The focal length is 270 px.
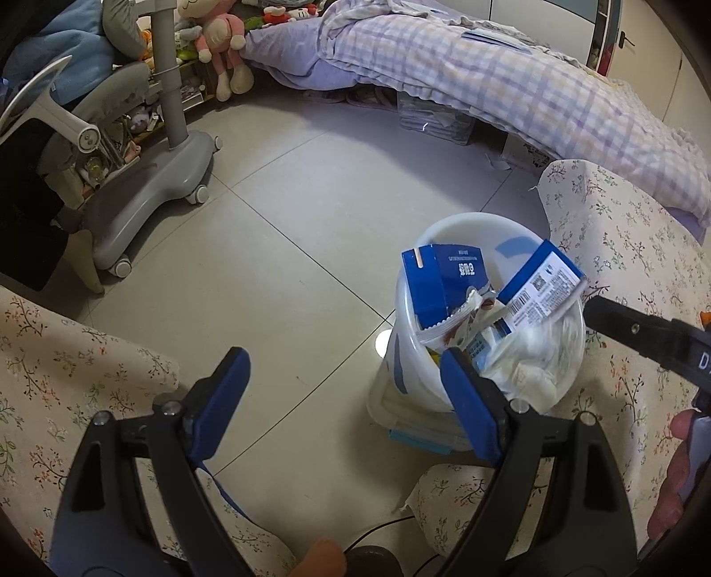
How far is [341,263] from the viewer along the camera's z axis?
0.578 metres

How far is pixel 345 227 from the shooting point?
0.629 meters

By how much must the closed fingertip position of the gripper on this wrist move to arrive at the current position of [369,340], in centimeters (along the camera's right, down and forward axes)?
(4.5, 7.6, 36.2)

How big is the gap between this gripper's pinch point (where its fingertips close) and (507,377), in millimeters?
141

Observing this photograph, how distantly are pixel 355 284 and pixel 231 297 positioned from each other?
0.864ft

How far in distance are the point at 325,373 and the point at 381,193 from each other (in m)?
0.468

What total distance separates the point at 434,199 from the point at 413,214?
88 mm

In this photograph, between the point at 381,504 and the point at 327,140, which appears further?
the point at 327,140

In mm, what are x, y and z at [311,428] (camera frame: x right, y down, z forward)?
(-56, 252, 414)

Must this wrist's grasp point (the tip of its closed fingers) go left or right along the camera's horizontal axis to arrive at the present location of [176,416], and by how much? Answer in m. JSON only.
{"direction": "left", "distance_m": 0.050}

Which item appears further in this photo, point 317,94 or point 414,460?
point 317,94

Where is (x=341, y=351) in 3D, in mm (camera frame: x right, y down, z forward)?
(-6, 130, 483)

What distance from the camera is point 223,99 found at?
3.417 ft

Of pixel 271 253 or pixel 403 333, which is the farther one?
pixel 271 253

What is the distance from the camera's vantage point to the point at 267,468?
37.5cm

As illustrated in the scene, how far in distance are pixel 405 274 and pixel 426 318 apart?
0.117 ft

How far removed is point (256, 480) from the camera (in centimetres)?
36.3

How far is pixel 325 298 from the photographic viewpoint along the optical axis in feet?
1.766

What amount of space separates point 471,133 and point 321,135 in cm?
56.4

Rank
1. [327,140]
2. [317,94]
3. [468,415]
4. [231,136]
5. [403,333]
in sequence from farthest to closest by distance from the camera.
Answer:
1. [317,94]
2. [231,136]
3. [327,140]
4. [403,333]
5. [468,415]

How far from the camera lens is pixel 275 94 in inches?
43.47

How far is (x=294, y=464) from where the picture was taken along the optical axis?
380 millimetres

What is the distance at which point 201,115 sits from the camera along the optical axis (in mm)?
1089

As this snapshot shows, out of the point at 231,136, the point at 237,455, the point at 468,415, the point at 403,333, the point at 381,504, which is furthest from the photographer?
the point at 231,136

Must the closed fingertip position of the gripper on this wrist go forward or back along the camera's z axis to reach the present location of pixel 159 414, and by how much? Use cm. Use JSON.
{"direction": "back", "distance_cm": 6.8}

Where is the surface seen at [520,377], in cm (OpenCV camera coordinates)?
(13.2, 7.4, 16.6)

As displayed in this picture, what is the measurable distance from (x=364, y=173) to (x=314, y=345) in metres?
0.495
